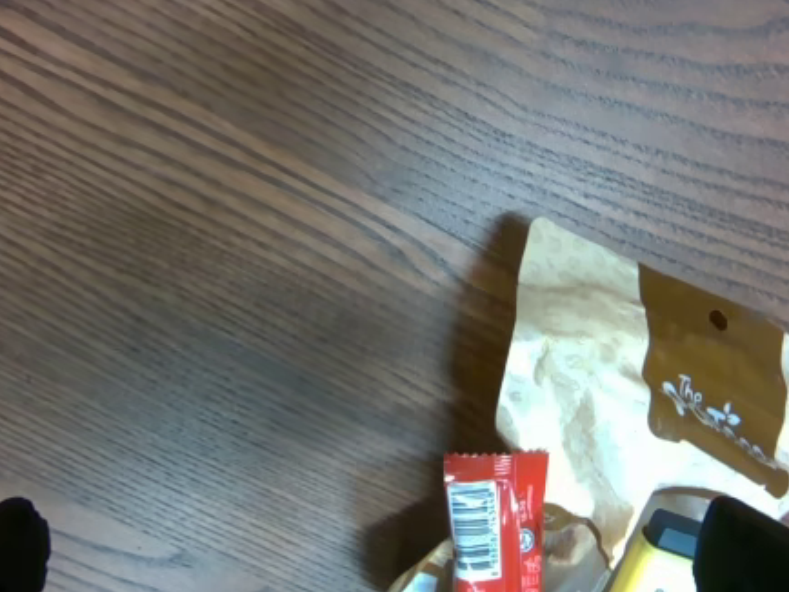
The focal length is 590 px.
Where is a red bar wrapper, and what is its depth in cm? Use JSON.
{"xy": [495, 483], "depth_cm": 18.9}
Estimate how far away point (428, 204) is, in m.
0.212
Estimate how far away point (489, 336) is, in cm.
22.4
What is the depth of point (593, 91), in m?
0.206
